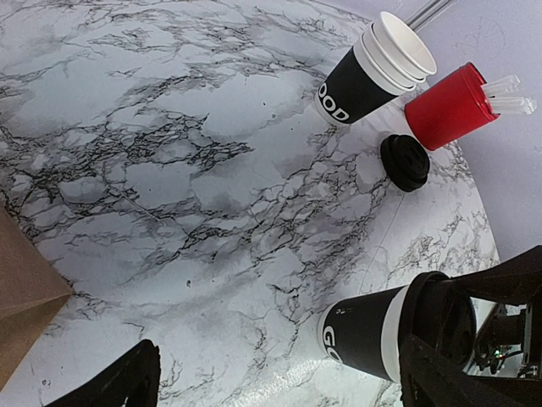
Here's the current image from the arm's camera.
**Relative to the gripper, which way, left or right in the camera view, is the top cup near x=407, y=55's sideways misalignment?**
right

**With two side-by-side cameras at this spot, which would have the smaller pixel offset between views: the top cup near x=407, y=55 or the round black plastic lid near x=405, y=160?**
the round black plastic lid

